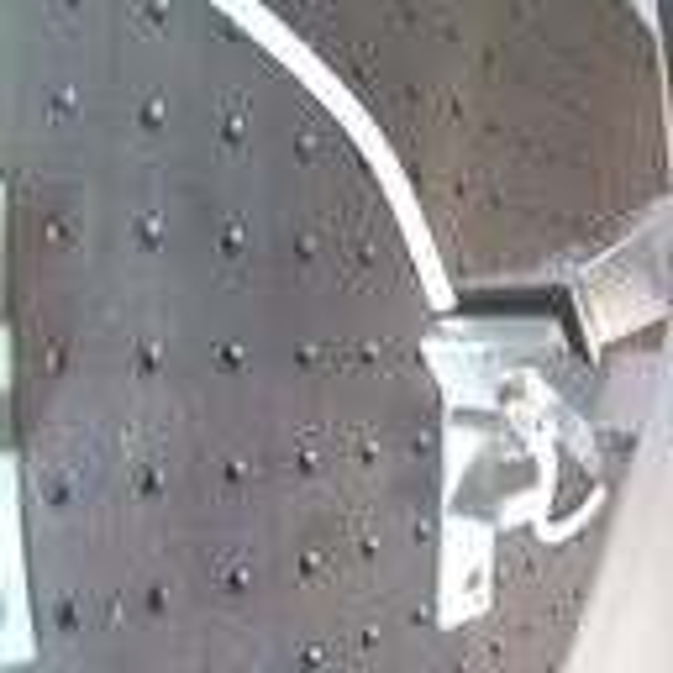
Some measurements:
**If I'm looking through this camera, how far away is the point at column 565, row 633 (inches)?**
About 10.4 inches.

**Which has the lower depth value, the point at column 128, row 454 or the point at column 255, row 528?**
The point at column 128, row 454.

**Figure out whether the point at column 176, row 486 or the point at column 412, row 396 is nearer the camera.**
The point at column 176, row 486.

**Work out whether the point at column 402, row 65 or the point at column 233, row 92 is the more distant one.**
The point at column 402, row 65.

